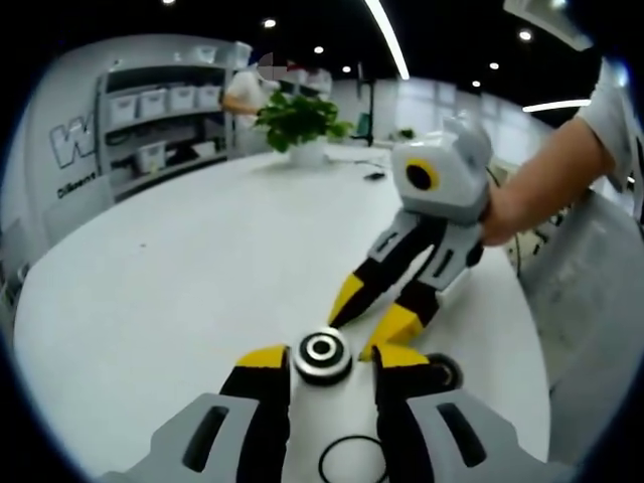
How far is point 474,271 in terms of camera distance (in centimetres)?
24.1

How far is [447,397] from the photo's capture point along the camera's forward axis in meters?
0.050

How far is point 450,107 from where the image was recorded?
3625 mm

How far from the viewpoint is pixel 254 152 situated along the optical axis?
48.25 inches

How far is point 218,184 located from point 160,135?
212.8 centimetres

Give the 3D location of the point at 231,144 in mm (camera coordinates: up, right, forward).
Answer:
(1224, -1139, 2133)

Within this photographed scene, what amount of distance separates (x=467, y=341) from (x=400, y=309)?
0.299 feet

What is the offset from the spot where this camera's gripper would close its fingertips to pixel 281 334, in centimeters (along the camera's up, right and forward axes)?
(-1.4, -4.3, 5.0)

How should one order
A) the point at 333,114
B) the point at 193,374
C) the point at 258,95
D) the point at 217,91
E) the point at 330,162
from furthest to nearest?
1. the point at 217,91
2. the point at 258,95
3. the point at 330,162
4. the point at 333,114
5. the point at 193,374

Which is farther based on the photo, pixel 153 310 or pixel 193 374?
pixel 153 310

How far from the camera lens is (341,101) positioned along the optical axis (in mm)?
4411

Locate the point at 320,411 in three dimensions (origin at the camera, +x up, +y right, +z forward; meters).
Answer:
(-0.107, -0.005, 0.111)

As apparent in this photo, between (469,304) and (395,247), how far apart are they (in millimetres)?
114

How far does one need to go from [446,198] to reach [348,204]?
0.980 ft

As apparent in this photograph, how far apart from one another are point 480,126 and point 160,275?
373 millimetres

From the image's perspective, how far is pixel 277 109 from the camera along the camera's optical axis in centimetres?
63.7

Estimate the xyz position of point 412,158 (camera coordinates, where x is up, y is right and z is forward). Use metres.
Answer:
(0.065, 0.060, 0.137)

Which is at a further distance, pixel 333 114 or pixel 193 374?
pixel 333 114

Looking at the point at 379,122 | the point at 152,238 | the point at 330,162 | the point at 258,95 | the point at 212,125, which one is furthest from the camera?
the point at 379,122

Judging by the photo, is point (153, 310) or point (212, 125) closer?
point (153, 310)

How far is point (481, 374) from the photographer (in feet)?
0.394

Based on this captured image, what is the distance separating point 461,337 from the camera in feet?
0.513

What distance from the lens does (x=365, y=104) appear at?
13.813ft

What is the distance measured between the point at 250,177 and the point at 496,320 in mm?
730

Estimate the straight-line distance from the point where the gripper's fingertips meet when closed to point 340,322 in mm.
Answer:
57

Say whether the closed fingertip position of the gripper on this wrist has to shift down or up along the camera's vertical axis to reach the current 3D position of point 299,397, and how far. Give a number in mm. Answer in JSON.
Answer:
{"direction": "down", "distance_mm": 43}

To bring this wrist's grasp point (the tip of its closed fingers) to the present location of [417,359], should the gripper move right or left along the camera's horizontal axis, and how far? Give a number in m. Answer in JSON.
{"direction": "right", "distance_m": 0.036}
